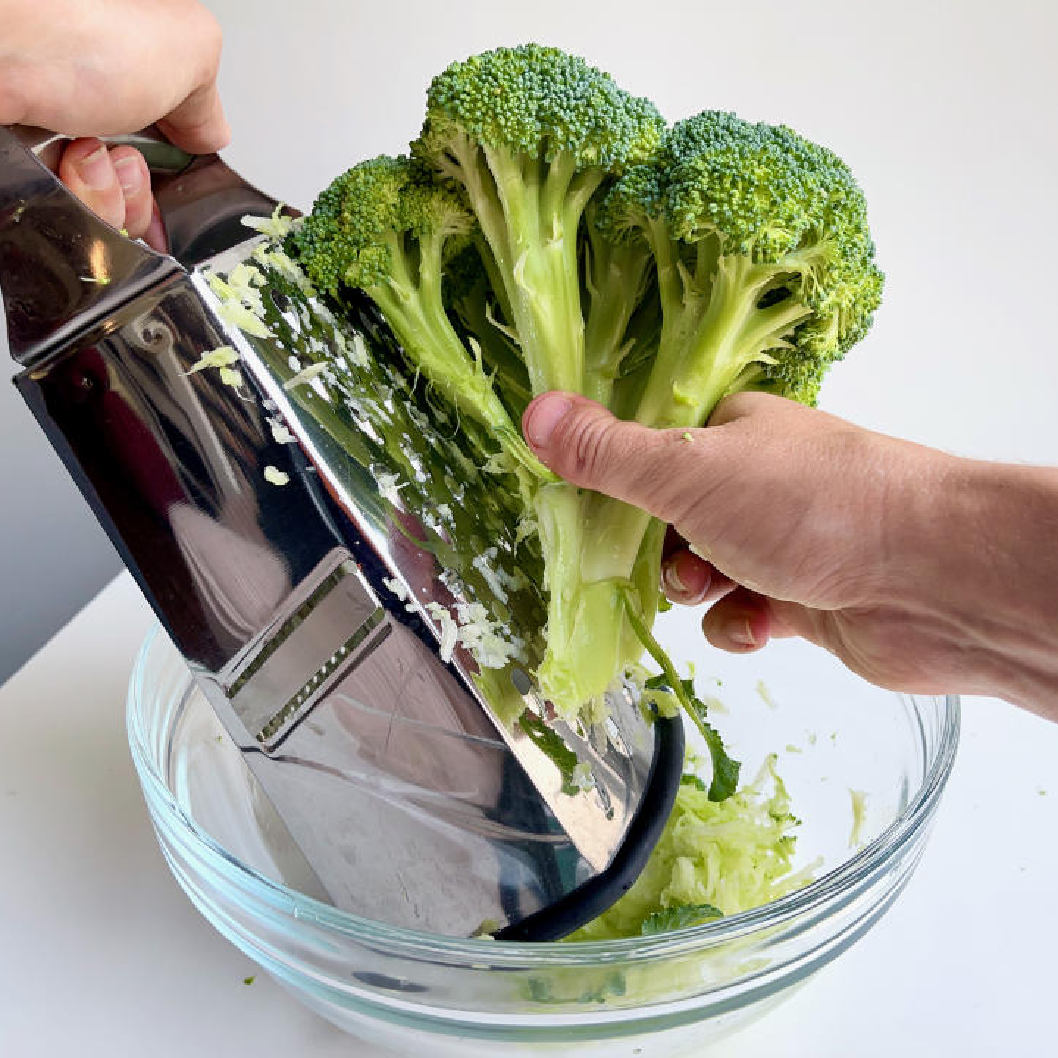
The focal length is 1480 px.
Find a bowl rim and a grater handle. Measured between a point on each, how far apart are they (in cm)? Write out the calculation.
Bowl rim: at (526, 948), depth ~ 37.8 cm
Grater handle: at (75, 240), depth ~ 38.6 cm
Offset across the image ~ 21.7 cm
Depth offset = 38.6 - 37.8 = 0.8 cm
Total distance = sqrt(offset across the image**2 + depth offset**2) = sqrt(21.7**2 + 0.8**2) = 21.7 cm
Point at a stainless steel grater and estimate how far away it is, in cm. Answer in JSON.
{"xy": [294, 573], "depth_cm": 40.7}
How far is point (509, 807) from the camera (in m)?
0.426
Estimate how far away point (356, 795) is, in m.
0.427
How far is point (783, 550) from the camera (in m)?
0.413
